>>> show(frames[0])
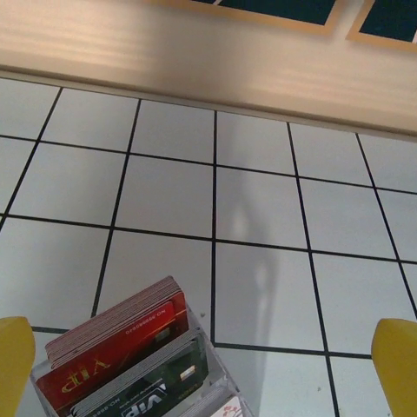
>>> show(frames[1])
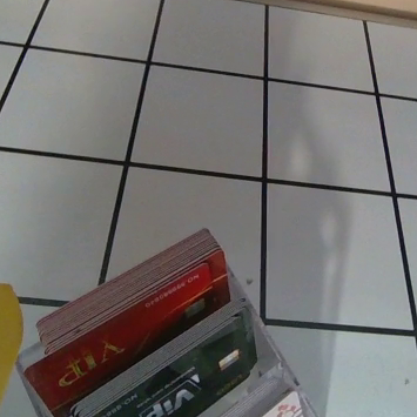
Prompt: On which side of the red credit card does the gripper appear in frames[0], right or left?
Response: right

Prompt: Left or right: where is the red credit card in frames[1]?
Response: left

